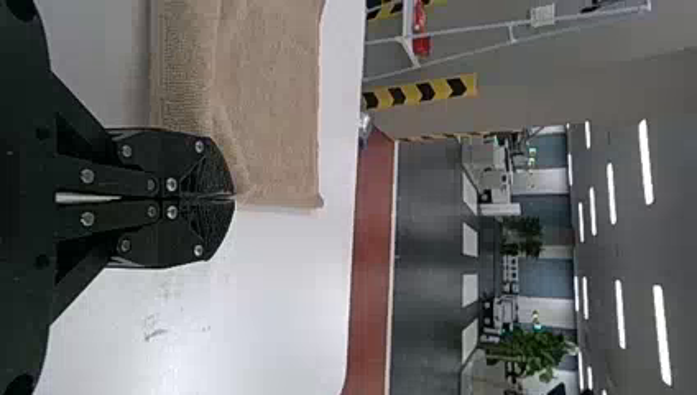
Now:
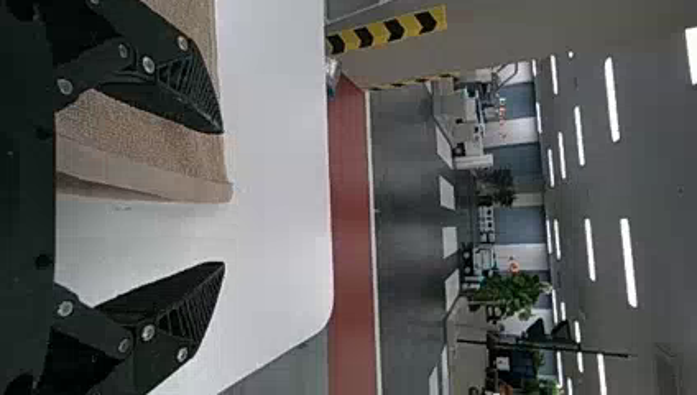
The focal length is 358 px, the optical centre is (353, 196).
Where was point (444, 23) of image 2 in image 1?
[474, 90]
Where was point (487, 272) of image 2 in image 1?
[508, 325]
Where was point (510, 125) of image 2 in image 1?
[539, 175]
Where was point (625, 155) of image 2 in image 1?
[659, 220]
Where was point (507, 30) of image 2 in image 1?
[534, 99]
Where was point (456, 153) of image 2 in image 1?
[482, 200]
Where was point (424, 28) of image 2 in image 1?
[455, 93]
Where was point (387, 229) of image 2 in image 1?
[406, 274]
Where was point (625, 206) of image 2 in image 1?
[659, 273]
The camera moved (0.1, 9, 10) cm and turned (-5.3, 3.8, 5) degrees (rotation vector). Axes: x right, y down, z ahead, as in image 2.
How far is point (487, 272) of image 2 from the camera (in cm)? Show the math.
Same point in image 1: (508, 325)
Lens distortion: small
Corrected for the turn = (508, 325) rotated by (5.3, -3.8, -5) degrees = (486, 274)
Shift in y = 274 - 272 = 2 px, too small to triangulate
Estimated depth ≈ 887.2 cm
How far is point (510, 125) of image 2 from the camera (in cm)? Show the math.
Same point in image 1: (539, 175)
Lens distortion: small
Corrected for the turn = (539, 175) rotated by (5.3, -3.8, -5) degrees = (508, 128)
Shift in y = 128 - 125 = 3 px, too small to triangulate
Estimated depth ≈ 1328.7 cm
